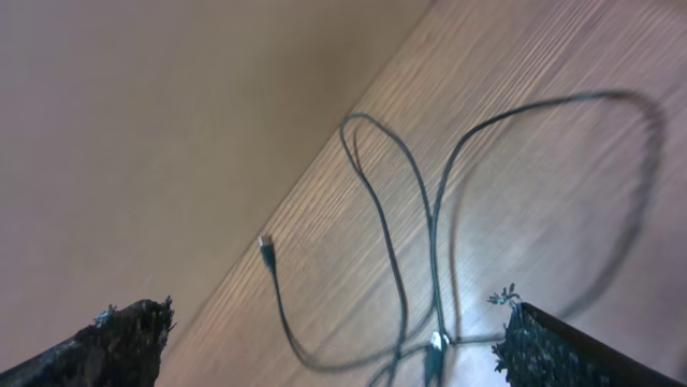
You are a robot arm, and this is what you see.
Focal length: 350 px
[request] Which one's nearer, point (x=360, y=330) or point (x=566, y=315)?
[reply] point (x=566, y=315)
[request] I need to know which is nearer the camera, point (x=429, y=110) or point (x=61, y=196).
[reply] point (x=61, y=196)
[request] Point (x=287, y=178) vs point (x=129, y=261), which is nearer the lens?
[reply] point (x=129, y=261)
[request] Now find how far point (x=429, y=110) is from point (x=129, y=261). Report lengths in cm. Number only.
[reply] 37.5
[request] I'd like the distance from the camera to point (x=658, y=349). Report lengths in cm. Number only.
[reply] 26.6
